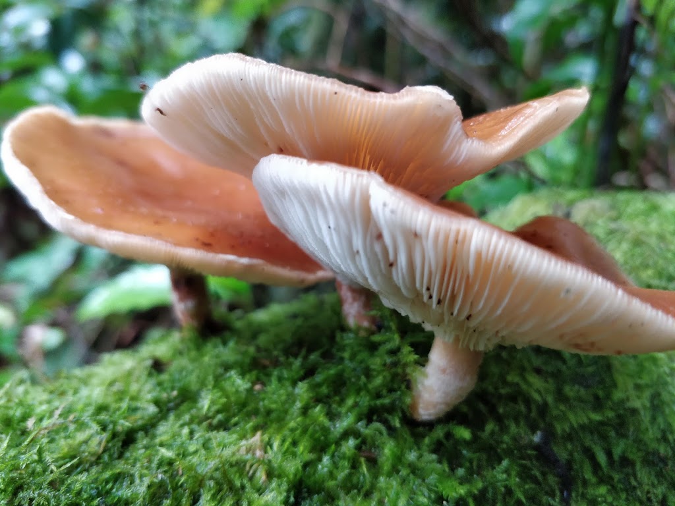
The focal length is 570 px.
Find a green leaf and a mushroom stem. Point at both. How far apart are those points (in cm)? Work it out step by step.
Green leaf: pixel (128, 292), depth: about 17.8 cm
Mushroom stem: pixel (444, 379), depth: about 10.0 cm
Difference across the image: about 8.5 cm
Depth difference = 17.8 - 10.0 = 7.8 cm
Straight-line distance = sqrt(difference across the image^2 + depth difference^2) = sqrt(8.5^2 + 7.8^2) = 11.5 cm
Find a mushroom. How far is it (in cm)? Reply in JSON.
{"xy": [343, 128], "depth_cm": 8.7}
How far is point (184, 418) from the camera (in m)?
0.106
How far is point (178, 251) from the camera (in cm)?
10.3
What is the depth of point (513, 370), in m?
0.113
